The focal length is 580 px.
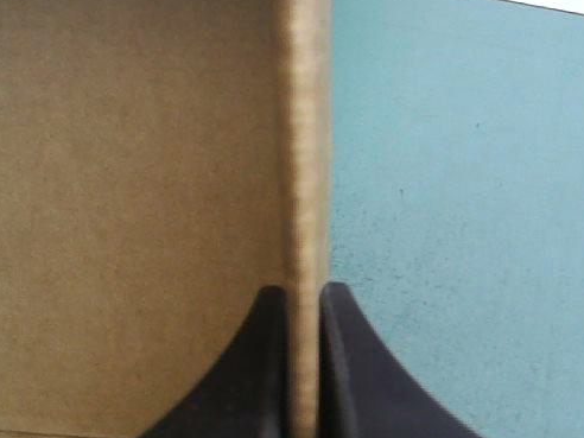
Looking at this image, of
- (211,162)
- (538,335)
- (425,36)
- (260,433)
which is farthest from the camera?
(425,36)

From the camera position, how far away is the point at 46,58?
163 mm

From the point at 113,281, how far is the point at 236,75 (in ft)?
0.24

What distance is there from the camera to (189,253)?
0.582ft

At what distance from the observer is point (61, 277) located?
18.3 cm

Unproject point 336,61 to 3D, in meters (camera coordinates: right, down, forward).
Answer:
(0.040, -0.141, 0.514)

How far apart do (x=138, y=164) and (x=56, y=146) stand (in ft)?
0.08

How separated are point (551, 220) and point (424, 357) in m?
0.14

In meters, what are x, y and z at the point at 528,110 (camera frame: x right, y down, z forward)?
(0.197, -0.090, 0.483)

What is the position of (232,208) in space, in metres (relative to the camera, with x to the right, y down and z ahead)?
(-0.018, -0.003, 0.172)

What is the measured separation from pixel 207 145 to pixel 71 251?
54mm

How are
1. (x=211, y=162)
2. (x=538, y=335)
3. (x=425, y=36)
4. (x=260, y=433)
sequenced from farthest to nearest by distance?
(x=425, y=36) → (x=538, y=335) → (x=211, y=162) → (x=260, y=433)

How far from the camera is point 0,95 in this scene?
0.549 feet

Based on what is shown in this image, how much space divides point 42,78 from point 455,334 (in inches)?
13.11

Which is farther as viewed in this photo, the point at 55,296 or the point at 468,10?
the point at 468,10

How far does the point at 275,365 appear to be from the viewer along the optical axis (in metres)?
0.09

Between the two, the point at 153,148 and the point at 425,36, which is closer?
the point at 153,148

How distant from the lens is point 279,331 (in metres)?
0.10

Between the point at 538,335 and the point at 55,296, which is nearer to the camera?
the point at 55,296

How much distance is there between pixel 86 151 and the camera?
170mm

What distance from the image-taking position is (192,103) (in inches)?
6.47

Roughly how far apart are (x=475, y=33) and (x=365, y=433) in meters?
0.51

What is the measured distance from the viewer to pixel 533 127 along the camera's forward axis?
0.48m
